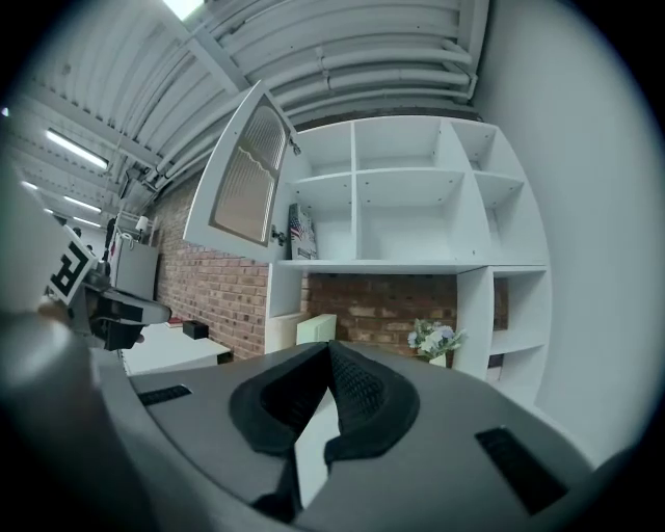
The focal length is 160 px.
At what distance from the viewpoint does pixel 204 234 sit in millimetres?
287

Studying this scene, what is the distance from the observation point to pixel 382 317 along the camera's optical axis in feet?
2.23

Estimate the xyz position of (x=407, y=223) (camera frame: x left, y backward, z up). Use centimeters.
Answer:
(-34.3, -65.9, 17.7)

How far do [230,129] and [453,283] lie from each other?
0.99m

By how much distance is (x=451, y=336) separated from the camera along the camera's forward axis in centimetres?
43.8

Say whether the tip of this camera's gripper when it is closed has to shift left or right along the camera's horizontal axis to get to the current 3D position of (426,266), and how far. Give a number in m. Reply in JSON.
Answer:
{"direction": "right", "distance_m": 0.288}

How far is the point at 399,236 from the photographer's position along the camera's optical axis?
0.66 metres

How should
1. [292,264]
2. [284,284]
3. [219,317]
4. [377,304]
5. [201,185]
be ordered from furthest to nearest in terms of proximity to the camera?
[219,317], [377,304], [284,284], [292,264], [201,185]

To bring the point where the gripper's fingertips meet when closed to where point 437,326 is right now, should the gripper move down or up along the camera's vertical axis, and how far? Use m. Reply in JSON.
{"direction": "down", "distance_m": 0.182}

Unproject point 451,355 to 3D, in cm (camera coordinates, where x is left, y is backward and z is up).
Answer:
(-50.6, -51.4, -39.1)

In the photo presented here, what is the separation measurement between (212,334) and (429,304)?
4.583 ft

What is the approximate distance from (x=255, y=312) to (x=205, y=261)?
681 mm

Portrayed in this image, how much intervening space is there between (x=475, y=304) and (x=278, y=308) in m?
0.68

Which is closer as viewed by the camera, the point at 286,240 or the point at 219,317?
the point at 286,240

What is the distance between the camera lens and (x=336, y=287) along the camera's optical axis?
2.496ft

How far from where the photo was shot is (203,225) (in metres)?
0.28

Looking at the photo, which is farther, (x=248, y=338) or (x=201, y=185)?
(x=248, y=338)

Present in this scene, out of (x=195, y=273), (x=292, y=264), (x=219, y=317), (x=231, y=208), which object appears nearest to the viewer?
(x=231, y=208)

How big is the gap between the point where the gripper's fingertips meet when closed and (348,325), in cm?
65.9

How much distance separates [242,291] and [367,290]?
2.496 feet

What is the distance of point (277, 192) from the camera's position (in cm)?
53.2

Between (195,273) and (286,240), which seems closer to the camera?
(286,240)

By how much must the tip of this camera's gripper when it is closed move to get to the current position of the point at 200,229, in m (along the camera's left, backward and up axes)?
(0.274, -0.170, 0.126)

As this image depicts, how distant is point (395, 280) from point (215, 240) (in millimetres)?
688

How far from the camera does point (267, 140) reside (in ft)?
1.46

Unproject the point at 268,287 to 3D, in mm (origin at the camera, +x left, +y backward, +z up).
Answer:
(215, -516, -82)

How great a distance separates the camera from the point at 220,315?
944 millimetres
